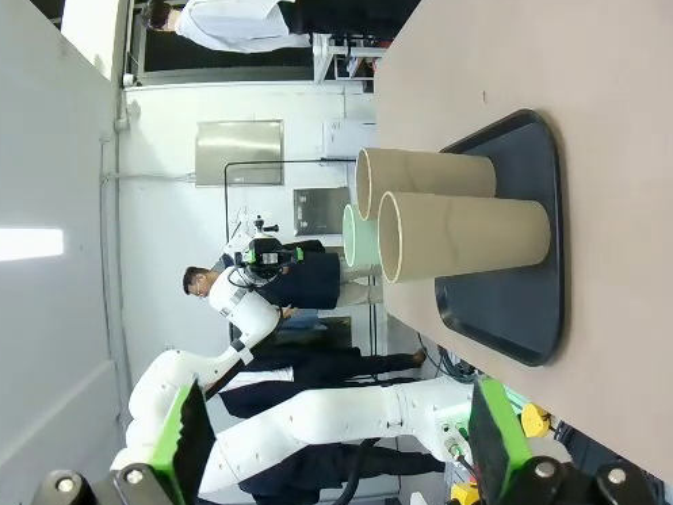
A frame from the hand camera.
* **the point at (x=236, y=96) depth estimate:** 13.9 ft.
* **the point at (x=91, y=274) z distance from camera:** 11.7 ft.
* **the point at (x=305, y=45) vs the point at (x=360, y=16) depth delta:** 1.4 ft.
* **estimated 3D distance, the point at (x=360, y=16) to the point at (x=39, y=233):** 7.6 ft.
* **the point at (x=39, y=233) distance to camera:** 9.0 ft.
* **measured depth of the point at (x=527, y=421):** 2.3 ft.
